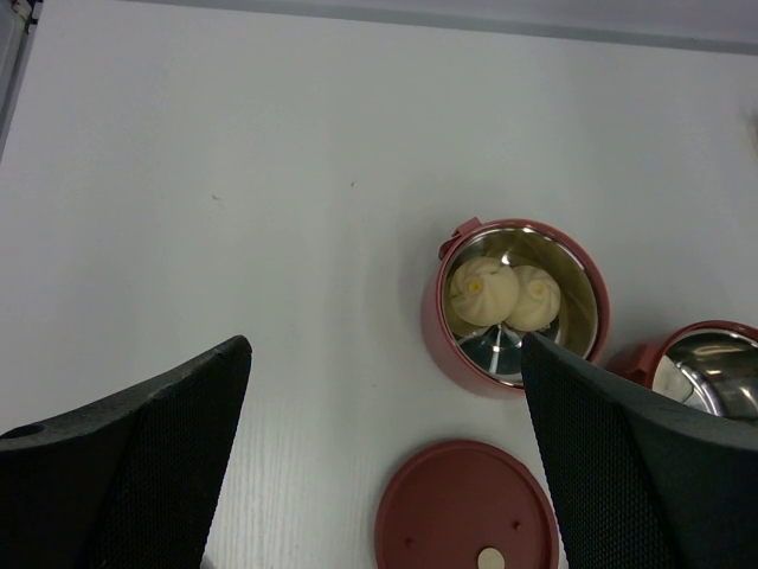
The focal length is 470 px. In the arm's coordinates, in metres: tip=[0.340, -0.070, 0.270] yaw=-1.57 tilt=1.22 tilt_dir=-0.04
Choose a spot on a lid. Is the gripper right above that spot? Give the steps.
Lid: pixel (462, 510)
Spot straight below the gripper: (353, 409)
Offset right in the picture ≈ 0.089 m
Offset up in the picture ≈ -0.079 m
Picture right, in the arm's axes = (cos(yaw), sin(yaw)) = (cos(-1.57), sin(-1.57)) = (0.001, -1.000)
Picture up, in the arm's axes = (-sin(yaw), cos(yaw)) = (1.000, 0.001)
Move = offset right × picture right + offset up × picture up = 0.089 × (0.001, -1.000) + (-0.079) × (1.000, 0.001) = (-0.079, -0.089) m
Goal = tip + move = (0.340, -0.070) + (-0.079, -0.089) = (0.261, -0.159) m
Length of the move = √((-0.079)² + (-0.089)²) = 0.119 m
Lined up (within 0.02 m)? 0.119 ≥ 0.02, so no
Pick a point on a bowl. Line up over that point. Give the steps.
Bowl: pixel (436, 333)
Spot straight below the gripper: (353, 409)
Offset right in the picture ≈ 0.064 m
Offset up in the picture ≈ 0.056 m
Picture right, in the arm's axes = (cos(yaw), sin(yaw)) = (cos(-1.57), sin(-1.57)) = (0.001, -1.000)
Picture up, in the arm's axes = (-sin(yaw), cos(yaw)) = (1.000, 0.001)
Move = offset right × picture right + offset up × picture up = 0.064 × (0.001, -1.000) + 0.056 × (1.000, 0.001) = (0.056, -0.064) m
Goal = tip + move = (0.340, -0.070) + (0.056, -0.064) = (0.396, -0.134) m
Length of the move = √(0.056² + (-0.064)²) = 0.085 m
Lined up already (within 0.02 m)? 0.085 ≥ 0.02, so no
